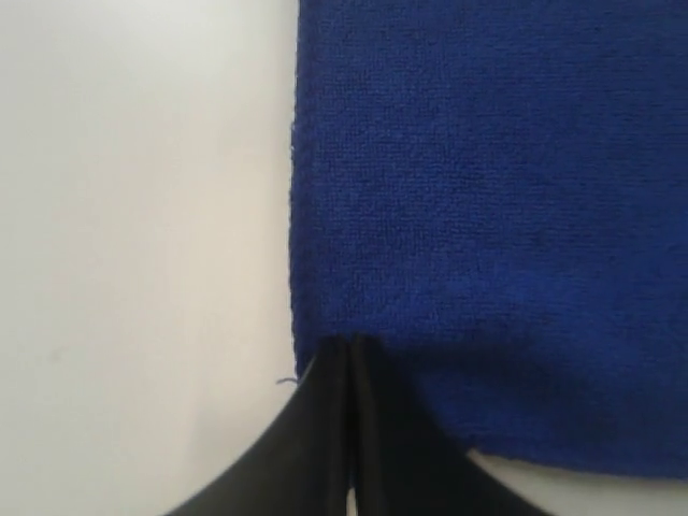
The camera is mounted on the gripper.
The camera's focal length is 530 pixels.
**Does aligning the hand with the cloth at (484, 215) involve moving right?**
yes

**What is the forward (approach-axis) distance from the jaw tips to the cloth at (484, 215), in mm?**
14

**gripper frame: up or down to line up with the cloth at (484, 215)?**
up

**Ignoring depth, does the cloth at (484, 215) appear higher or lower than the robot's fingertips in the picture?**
higher

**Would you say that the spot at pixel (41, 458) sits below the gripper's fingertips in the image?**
yes

